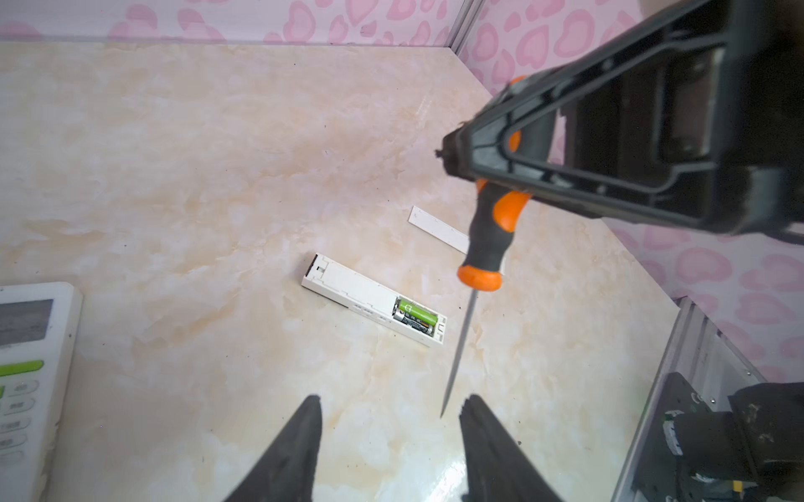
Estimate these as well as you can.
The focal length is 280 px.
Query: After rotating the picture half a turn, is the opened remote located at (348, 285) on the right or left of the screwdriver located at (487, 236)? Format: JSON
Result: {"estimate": "right"}
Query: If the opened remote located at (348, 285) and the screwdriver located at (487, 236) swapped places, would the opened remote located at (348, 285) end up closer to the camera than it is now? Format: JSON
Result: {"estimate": "yes"}
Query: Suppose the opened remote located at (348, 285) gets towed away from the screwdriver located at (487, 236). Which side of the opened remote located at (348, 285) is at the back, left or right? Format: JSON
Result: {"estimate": "right"}
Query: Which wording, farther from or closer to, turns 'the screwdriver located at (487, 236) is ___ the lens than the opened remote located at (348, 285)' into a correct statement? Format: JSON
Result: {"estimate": "closer to"}
